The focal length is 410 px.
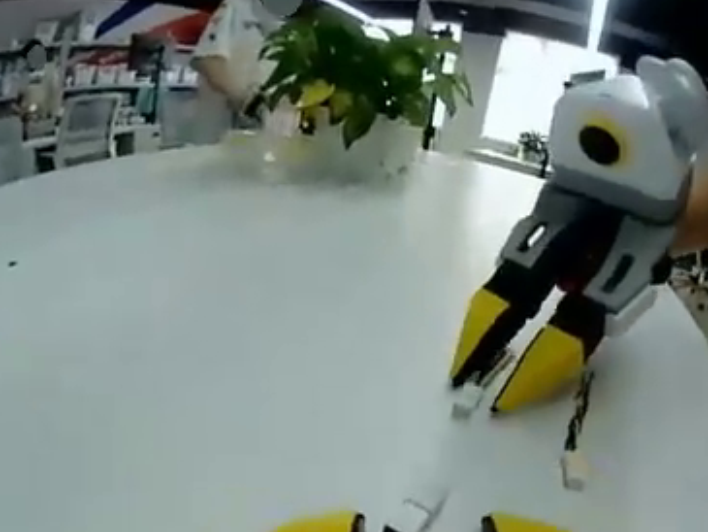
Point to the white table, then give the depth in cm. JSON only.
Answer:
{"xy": [103, 350], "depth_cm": 19.0}

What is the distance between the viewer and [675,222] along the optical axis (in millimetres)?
161

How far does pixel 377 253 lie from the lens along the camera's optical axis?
373 millimetres

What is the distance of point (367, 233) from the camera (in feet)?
1.387

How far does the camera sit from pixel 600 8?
122.34 inches

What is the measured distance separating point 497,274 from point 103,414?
8.03 inches

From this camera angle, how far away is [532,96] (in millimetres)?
4540

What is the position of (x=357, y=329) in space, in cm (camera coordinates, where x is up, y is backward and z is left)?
(-3.7, -24.0, -0.2)

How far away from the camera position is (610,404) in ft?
0.613

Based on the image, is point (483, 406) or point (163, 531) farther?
point (483, 406)

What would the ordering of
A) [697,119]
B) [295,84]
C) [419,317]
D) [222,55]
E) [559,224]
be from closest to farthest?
[697,119], [559,224], [419,317], [295,84], [222,55]

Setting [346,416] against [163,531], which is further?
[346,416]

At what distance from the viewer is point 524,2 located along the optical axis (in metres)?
3.991

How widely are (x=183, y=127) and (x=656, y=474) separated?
2736mm

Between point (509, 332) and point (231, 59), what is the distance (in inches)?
56.61

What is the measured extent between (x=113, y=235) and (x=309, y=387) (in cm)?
29.5

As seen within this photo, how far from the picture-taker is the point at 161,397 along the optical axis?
16.5cm

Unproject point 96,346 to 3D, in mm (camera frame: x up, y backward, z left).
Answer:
(-37, -192, 146)
